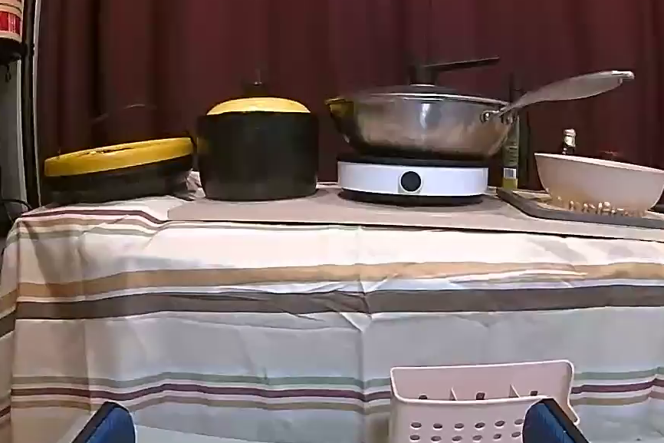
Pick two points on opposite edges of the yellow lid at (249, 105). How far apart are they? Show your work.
Physical span ≈ 14.6 cm
Opposite edges: (214, 106), (302, 104)
Span in pixels = √((302 - 214)² + (106 - 104)²) = 88 px
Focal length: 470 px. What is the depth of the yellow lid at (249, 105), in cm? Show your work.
Depth = focal length · physical span / span in pixels = 470 · 14.6 / 88 = 78.0 cm
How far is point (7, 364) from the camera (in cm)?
66.5
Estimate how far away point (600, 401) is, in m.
0.585
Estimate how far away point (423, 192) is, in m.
0.667
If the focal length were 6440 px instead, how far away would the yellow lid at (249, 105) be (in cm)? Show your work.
Depth = focal length · physical span / span in pixels = 6440 · 14.6 / 88 = 1068.5 cm
